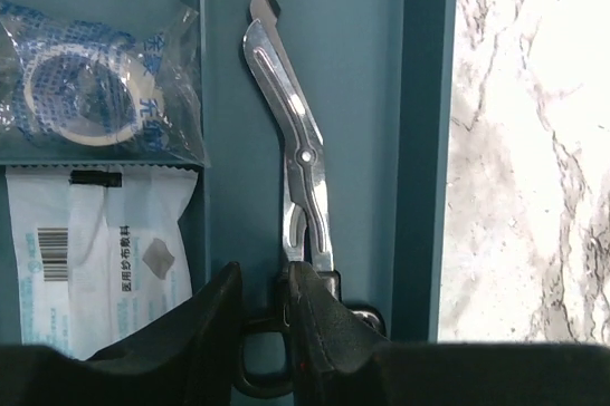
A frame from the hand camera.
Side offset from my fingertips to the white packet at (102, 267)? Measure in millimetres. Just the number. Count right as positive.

-54

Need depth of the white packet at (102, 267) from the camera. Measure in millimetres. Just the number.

144

